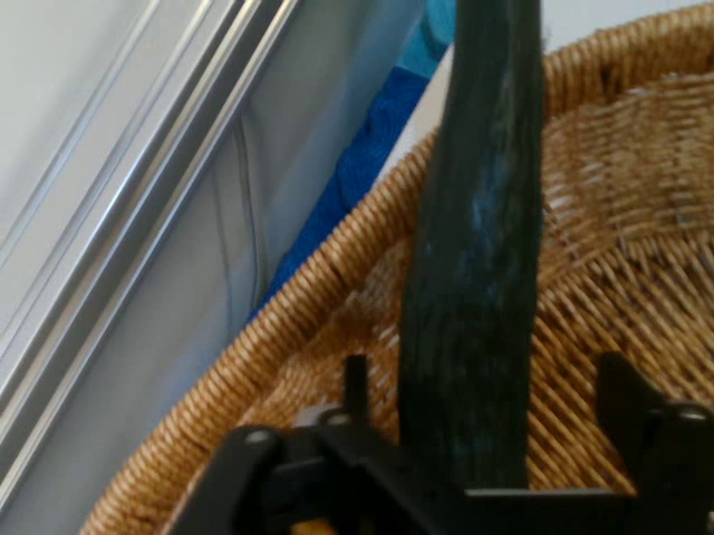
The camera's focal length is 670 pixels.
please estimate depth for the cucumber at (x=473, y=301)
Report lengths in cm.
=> The cucumber at (x=473, y=301) sits about 16.8 cm away.
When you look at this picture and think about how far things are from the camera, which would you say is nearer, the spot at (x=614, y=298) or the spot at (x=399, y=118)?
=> I'd say the spot at (x=614, y=298).
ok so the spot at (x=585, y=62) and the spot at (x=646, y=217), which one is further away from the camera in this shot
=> The spot at (x=646, y=217) is more distant.
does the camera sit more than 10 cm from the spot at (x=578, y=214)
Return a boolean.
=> True
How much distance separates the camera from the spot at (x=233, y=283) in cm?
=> Close to 62.1 cm.
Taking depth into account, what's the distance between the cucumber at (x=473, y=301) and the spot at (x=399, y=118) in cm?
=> 43.6 cm
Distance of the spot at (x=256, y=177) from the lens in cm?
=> Roughly 59.6 cm from the viewpoint.
